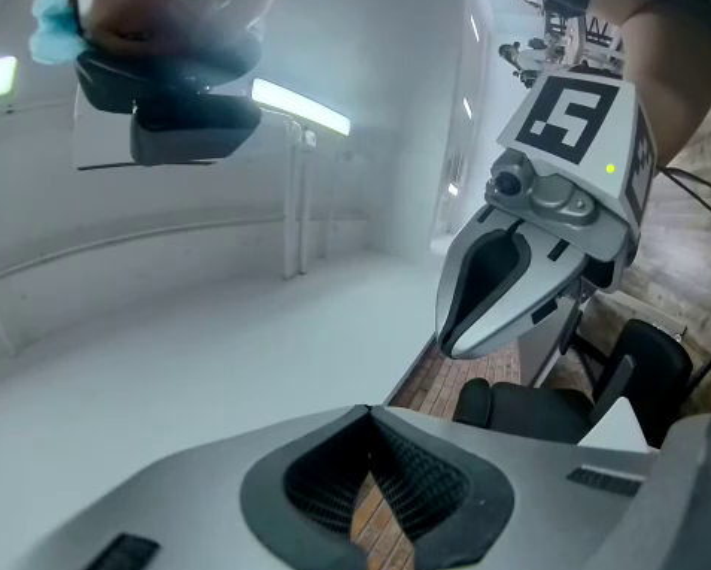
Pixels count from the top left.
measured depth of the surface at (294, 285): 174.7 cm.
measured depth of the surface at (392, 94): 236.5 cm.
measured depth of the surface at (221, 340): 103.8 cm.
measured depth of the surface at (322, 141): 200.5 cm.
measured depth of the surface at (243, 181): 171.7 cm.
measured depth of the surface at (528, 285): 11.1 cm.
